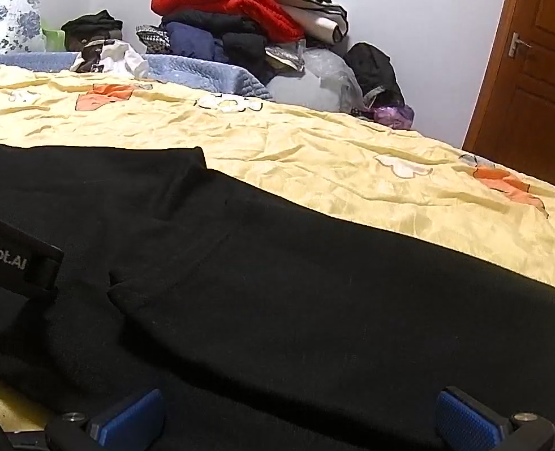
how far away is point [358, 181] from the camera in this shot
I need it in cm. approximately 36.3 cm
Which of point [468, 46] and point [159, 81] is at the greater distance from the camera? point [468, 46]
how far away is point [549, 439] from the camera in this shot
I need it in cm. approximately 6.9 cm
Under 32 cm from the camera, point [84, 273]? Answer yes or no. yes
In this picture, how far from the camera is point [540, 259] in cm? approximately 28.5 cm
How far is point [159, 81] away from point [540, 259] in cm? approximately 63.8 cm
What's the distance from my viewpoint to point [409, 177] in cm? approximately 39.7 cm
